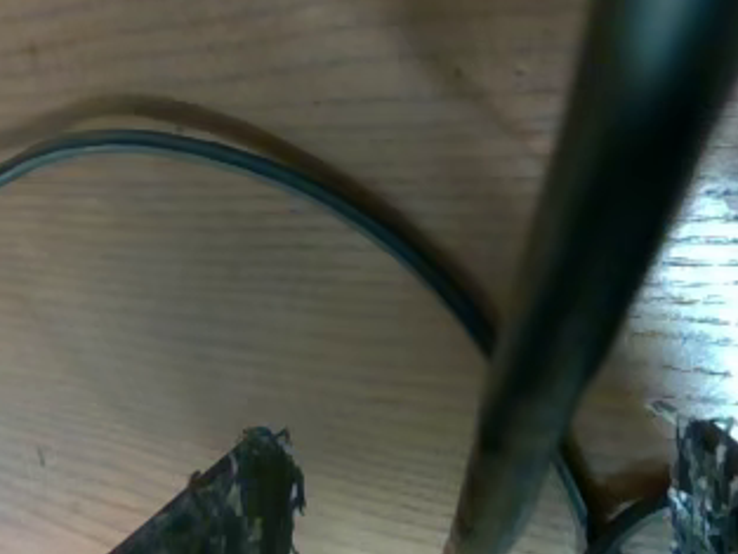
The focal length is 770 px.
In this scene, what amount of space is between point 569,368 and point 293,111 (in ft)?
0.23

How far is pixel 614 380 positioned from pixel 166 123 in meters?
0.10

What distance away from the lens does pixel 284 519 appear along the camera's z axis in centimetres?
9.7

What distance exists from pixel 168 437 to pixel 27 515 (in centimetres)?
10.2

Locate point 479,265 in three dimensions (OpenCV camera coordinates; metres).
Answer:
(0.020, -0.002, 0.138)

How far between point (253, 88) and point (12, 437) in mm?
172

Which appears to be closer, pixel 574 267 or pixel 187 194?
pixel 574 267

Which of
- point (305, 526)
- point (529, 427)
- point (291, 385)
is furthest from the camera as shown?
point (305, 526)

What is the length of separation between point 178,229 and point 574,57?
10.0 cm

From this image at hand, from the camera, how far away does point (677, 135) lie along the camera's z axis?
0.355ft

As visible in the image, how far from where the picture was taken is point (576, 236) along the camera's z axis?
0.12 m

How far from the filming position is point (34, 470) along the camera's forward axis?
0.877 feet

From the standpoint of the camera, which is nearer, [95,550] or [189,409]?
[189,409]

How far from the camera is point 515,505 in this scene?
0.532 feet

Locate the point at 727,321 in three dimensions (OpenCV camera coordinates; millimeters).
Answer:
(58, 7, 118)

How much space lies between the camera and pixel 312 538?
0.675ft

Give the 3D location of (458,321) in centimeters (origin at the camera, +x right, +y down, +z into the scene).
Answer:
(1.8, 0.8, 14.7)

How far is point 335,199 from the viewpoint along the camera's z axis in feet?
0.48

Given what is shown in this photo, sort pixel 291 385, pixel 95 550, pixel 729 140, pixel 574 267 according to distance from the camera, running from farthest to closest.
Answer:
pixel 95 550
pixel 291 385
pixel 574 267
pixel 729 140

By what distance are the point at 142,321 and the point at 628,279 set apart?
0.407 feet

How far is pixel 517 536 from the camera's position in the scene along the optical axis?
0.17m

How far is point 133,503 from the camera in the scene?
24.4 centimetres
